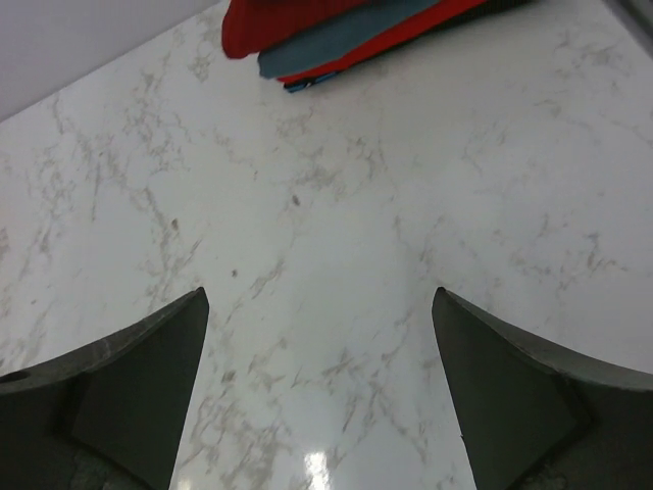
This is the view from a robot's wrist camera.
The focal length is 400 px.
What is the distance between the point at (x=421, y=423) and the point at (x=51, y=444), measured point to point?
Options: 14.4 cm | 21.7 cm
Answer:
21.7 cm
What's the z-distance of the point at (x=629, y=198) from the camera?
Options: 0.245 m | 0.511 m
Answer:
0.245 m
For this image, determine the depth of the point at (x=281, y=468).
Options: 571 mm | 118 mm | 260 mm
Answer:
260 mm
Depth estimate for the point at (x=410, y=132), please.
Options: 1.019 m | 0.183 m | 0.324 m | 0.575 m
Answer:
0.324 m
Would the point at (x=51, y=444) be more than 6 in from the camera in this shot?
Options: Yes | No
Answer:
No
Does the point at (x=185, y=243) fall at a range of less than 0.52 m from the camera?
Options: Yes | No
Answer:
Yes
